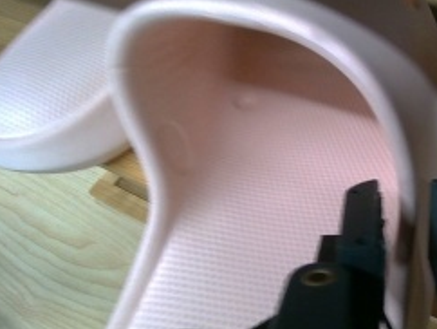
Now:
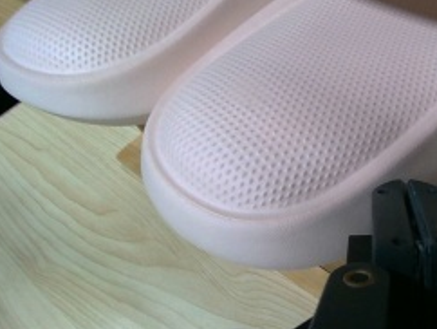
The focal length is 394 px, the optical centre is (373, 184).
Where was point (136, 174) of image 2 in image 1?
[109, 206]
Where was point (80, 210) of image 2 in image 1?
[61, 246]
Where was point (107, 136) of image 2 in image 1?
[78, 174]
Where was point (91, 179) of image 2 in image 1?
[68, 217]
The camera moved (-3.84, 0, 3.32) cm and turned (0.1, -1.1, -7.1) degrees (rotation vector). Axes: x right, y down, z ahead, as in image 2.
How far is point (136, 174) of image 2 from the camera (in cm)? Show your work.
In image 1: (109, 206)
Lens distortion: small
Without the rotation = (109, 206) rotated by (-0.1, 1.1, 7.1) degrees = (119, 174)
Parallax in x = 119 − 136 = -17 px
Pixels from centre = 119 − 373 = -254 px
Depth = (focal length × move right − pixels from centre × move ahead) / parallax = (394 × (-3.84) − (-254) × 3.32) / (-17) = (-1512.96 − (-843.28)) / (-17) = -669.68 / (-17) = 39.4 cm
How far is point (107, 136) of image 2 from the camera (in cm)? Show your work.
In image 1: (78, 174)
Lens distortion: small
Without the rotation = (78, 174) rotated by (-0.1, 1.1, 7.1) degrees = (93, 139)
Parallax in x = 93 − 107 = -14 px
Pixels from centre = 93 − 373 = -280 px
Depth = (focal length × move right − pixels from centre × move ahead) / parallax = (394 × (-3.84) − (-280) × 3.32) / (-14) = (-1512.96 − (-929.6)) / (-14) = -583.36 / (-14) = 41.7 cm
